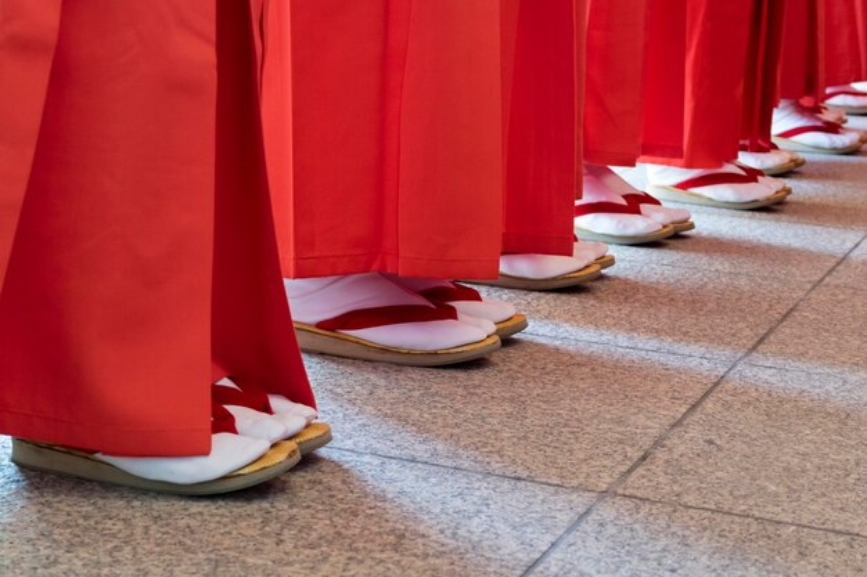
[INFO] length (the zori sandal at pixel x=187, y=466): 0.2 m
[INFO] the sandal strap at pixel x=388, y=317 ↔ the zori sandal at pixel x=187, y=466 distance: 0.5 m
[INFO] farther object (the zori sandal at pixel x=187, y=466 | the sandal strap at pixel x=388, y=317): The sandal strap
